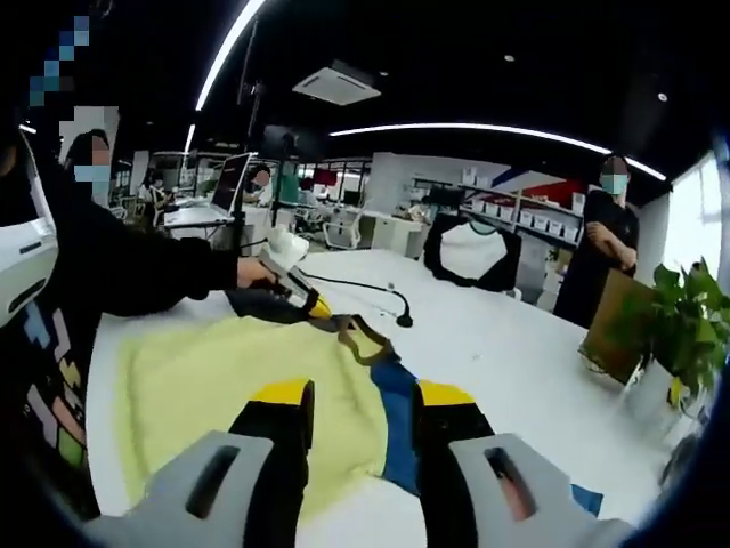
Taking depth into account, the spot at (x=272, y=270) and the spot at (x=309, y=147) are 1.93 metres apart.
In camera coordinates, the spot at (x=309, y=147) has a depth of 1.94 metres.
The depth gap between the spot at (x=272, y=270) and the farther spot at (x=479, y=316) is 0.21 metres.
